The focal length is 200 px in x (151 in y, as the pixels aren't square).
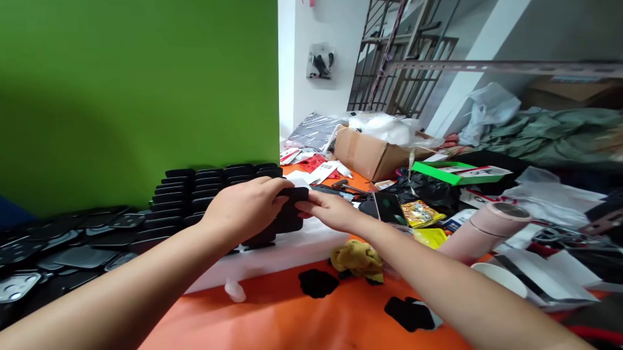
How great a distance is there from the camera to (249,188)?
0.229m

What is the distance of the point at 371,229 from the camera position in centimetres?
27.9

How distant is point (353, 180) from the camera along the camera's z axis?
84.9 cm

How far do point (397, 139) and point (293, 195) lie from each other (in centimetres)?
61.4

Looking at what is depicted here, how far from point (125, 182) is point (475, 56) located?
228.2 cm

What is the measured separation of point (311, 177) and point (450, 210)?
0.490 m

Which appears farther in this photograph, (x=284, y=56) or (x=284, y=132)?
(x=284, y=132)

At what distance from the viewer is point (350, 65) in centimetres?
110.2

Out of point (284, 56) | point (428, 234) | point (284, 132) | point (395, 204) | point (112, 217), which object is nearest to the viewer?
point (112, 217)

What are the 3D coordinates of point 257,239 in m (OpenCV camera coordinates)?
(-0.093, 0.147, 0.327)

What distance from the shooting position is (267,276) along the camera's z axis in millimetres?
403

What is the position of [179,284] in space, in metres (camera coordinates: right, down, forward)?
(-0.110, 0.120, 0.148)

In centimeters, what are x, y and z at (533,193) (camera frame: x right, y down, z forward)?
(85.9, 10.3, 83.0)

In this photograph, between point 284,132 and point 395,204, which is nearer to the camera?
point 395,204

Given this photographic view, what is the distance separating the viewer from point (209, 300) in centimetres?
34.2

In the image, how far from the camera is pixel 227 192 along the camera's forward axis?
9.24 inches

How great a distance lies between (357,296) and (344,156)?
71.2 cm

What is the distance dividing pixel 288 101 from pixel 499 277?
1.185m

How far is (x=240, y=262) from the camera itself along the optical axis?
32.9cm

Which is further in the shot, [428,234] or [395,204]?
[395,204]

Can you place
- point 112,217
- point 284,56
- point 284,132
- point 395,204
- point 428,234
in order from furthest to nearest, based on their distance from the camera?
point 284,132 > point 284,56 > point 395,204 > point 428,234 > point 112,217

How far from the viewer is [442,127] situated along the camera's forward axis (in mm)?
2025

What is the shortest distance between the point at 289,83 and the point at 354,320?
1.228 meters
